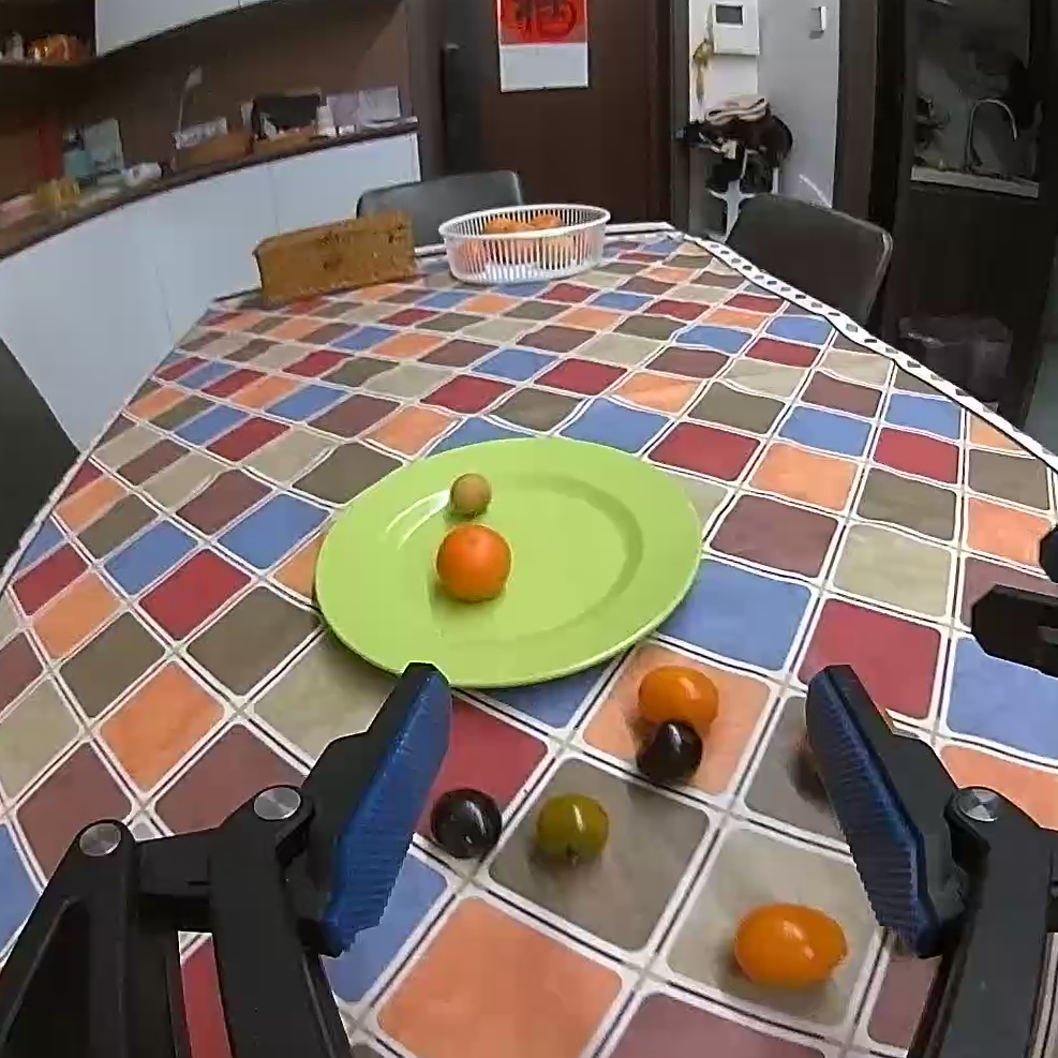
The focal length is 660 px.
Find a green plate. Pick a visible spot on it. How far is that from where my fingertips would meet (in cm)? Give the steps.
Where the fingertips would meet: pixel (626, 677), depth: about 13.1 cm
Green plate: pixel (636, 625), depth: about 30.7 cm
Forward = object depth - fingertip depth = 30.7 - 13.1 = 17.6 cm
Right of the fingertips: about 0.4 cm
Down from the fingertips: about 2.2 cm
Straight-line distance = sqrt(forward^2 + right^2 + down^2) = sqrt(17.6^2 + 0.4^2 + 2.2^2) = 17.7 cm
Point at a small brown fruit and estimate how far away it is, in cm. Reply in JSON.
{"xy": [470, 494], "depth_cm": 39.7}
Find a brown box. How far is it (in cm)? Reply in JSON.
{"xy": [334, 259], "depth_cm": 88.4}
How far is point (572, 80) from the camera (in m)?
2.084
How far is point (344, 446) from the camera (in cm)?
49.7
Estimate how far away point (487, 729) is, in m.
0.279
